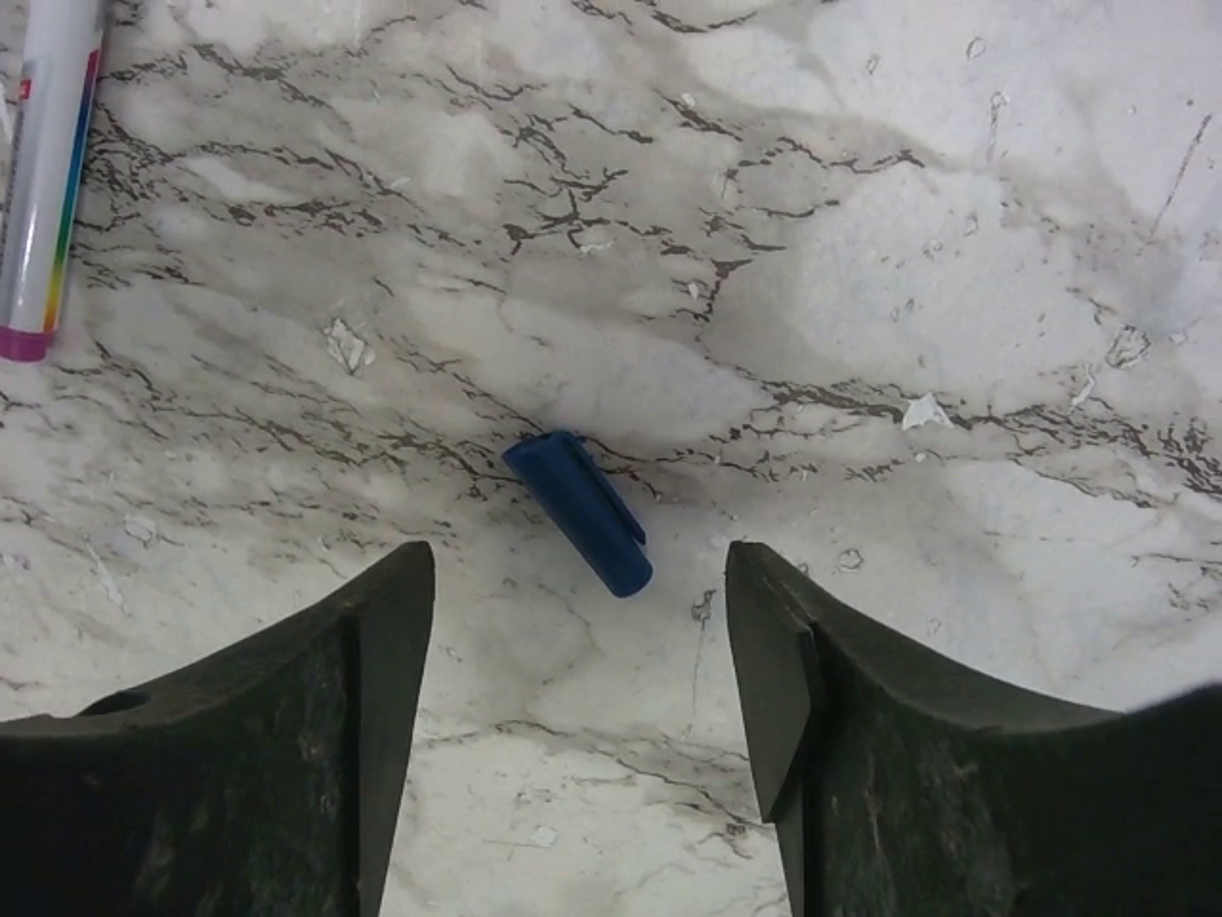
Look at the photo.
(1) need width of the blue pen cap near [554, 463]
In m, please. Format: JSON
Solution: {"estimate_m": 0.014}
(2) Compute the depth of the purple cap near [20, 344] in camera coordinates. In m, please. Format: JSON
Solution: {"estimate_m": 0.148}
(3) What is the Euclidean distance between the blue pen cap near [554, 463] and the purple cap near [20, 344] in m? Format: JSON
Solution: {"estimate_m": 0.109}
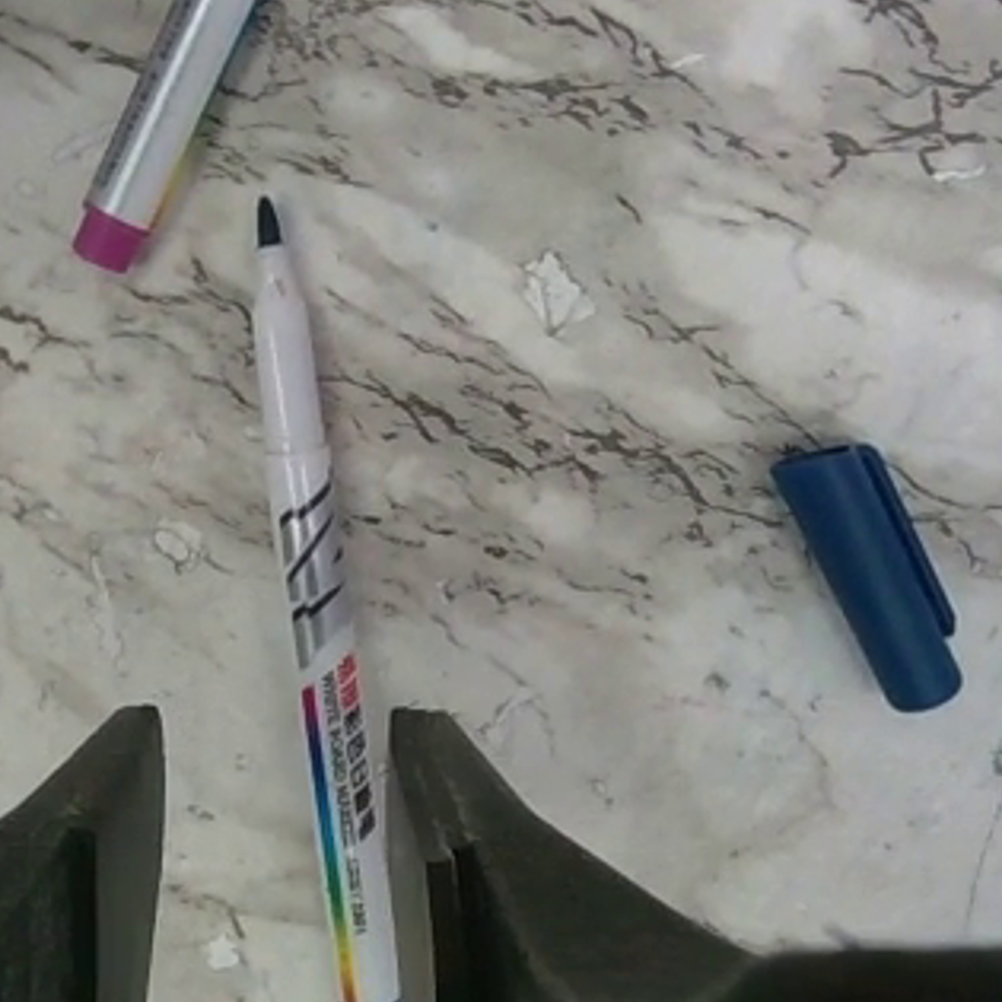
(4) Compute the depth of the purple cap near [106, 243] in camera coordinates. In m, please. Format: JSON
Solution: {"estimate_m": 0.177}
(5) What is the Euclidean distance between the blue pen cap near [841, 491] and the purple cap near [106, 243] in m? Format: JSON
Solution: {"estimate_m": 0.108}
